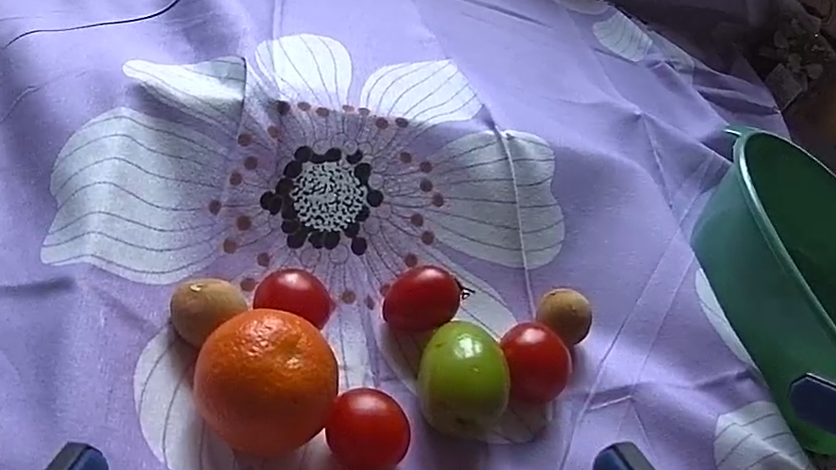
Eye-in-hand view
The small orange at <263, 376> is not as close as the green fruit at <462, 372> to which side edge of the photo, right or left?
right
Suppose someone at the camera is told the green fruit at <462, 372> is leftward of the small orange at <263, 376>. Were they told the truth?
no
